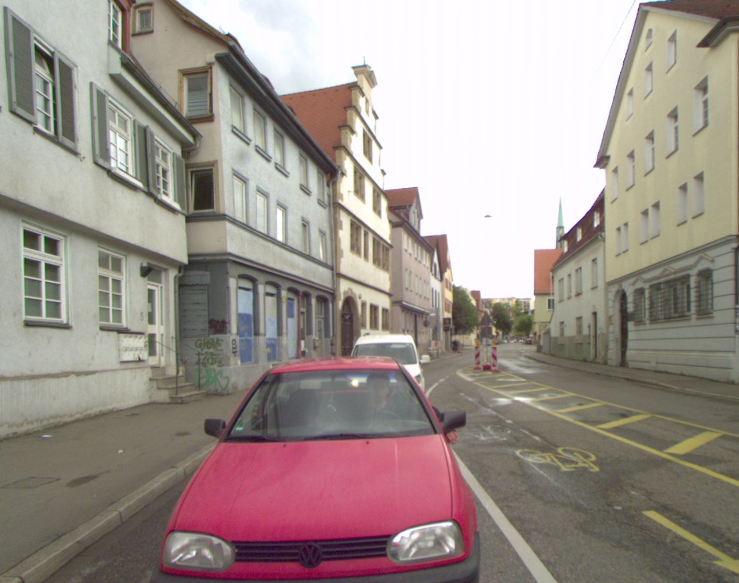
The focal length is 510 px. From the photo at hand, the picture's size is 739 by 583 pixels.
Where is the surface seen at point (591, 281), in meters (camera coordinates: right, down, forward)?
(13.38, -0.54, 30.39)

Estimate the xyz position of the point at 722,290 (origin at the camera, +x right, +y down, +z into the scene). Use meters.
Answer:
(11.28, -0.01, 15.99)

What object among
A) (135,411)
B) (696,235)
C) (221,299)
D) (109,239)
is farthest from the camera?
(696,235)

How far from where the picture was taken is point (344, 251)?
25.3 metres

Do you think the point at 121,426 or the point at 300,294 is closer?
the point at 121,426

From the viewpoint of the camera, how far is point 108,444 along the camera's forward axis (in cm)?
795

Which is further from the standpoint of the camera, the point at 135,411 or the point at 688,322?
the point at 688,322

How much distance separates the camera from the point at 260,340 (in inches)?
637

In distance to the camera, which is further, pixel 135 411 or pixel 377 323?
pixel 377 323

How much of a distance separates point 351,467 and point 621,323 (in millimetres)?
26243

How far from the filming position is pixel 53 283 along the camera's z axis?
365 inches

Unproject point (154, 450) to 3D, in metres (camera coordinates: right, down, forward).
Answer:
(-3.21, 2.38, 7.50)

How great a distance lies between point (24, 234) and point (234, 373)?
6771 mm

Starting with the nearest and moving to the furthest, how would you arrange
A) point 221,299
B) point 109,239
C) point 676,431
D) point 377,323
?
point 676,431, point 109,239, point 221,299, point 377,323

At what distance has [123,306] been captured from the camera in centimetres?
1145

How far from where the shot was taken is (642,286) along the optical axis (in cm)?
2245

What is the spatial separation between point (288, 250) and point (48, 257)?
395 inches

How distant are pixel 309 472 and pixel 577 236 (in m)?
39.4

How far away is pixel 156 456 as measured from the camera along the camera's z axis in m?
6.99

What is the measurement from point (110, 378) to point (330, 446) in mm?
8481

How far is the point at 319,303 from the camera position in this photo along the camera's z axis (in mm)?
23127

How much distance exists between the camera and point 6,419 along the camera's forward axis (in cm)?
757

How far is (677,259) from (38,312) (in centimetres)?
1995
